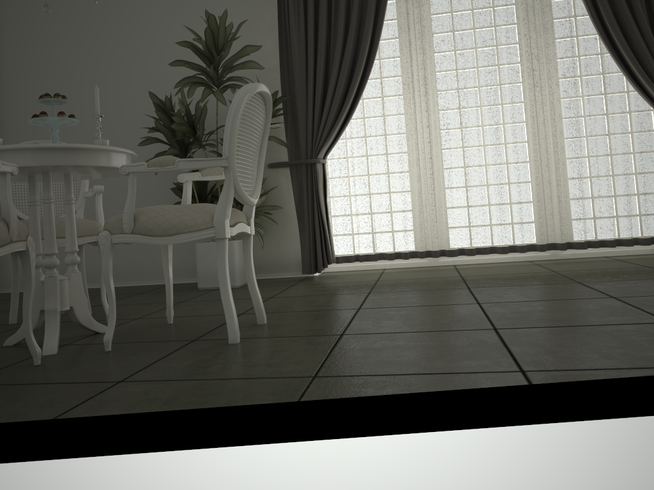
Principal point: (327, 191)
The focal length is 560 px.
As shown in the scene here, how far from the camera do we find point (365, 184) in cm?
464

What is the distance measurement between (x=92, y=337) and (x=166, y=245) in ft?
1.71

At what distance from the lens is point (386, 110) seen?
461cm

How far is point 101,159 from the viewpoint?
2348mm

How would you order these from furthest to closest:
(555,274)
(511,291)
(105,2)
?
(105,2) > (555,274) > (511,291)

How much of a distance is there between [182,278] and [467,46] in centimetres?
311

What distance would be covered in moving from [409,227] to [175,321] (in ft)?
7.58

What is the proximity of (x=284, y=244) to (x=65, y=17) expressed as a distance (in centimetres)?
294

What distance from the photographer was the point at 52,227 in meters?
2.41

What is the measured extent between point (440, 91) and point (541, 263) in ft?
5.19

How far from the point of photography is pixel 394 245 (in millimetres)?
4603

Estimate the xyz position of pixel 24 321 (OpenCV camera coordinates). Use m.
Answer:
(-1.10, 0.47, 2.04)

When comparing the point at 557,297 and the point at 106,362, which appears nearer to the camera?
the point at 106,362

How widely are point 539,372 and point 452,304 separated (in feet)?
4.04

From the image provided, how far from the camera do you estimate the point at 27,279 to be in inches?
80.9

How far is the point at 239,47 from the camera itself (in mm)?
4922

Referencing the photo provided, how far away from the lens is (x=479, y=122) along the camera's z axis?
4495 millimetres

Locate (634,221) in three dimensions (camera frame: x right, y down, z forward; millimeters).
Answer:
(2362, 225, 4331)

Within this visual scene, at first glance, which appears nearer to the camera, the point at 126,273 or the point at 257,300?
the point at 257,300

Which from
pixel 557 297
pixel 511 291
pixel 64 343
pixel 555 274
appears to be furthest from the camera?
pixel 555 274

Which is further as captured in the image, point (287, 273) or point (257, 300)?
point (287, 273)

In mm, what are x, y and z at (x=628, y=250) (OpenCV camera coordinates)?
(2441, 475, 4561)

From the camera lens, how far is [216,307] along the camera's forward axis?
3.23 meters
